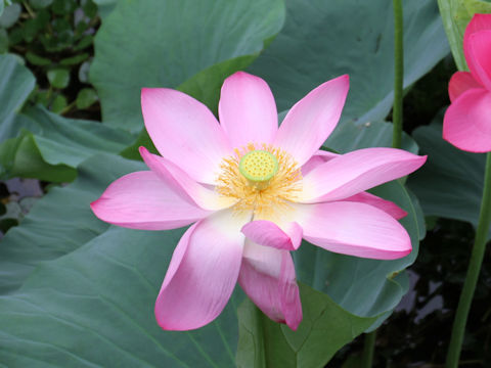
Q1. teleop here, will the pink lotus flower seen at <254, 195> fit between the pads at 400 mm open?
A1. Yep

Q2. How wide is the flower center seen at <260, 180> from the gripper's point of view (mm)? Reply in plain English.
A2. My estimate is 54 mm.

Q3. Let me know the depth of the yellow seed pod. In mm, please. Reply in plain English.
A3. Around 570 mm.

Q4. Not the length, the width: how wide is the yellow seed pod (mm)? Reply in plain English.
A4. Somewhere near 25 mm.

Q5. Please report the distance between the lens and the overlapping petal seen at <357, 173>. In mm, please. Reply in plain English.
A5. Its depth is about 548 mm.

